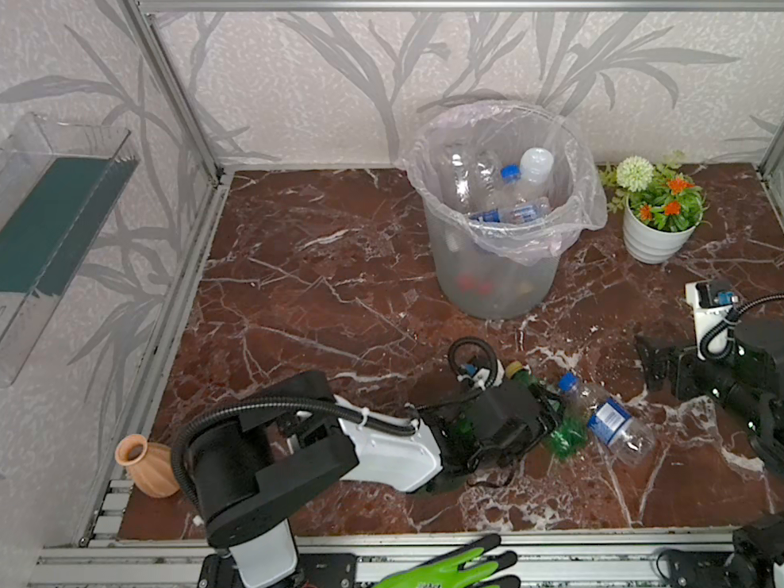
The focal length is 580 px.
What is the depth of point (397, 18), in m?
1.009
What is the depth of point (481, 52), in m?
1.065
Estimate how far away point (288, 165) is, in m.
1.259
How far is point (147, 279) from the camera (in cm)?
104.2
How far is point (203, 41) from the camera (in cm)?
104.0
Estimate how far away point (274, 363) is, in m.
0.960
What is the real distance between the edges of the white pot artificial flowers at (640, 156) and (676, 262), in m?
0.210
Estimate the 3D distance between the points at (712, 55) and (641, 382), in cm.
60.4
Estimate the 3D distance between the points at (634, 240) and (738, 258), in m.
0.213
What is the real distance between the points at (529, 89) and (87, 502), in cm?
99.1
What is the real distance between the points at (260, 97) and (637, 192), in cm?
73.1
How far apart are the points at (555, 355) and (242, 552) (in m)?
0.552
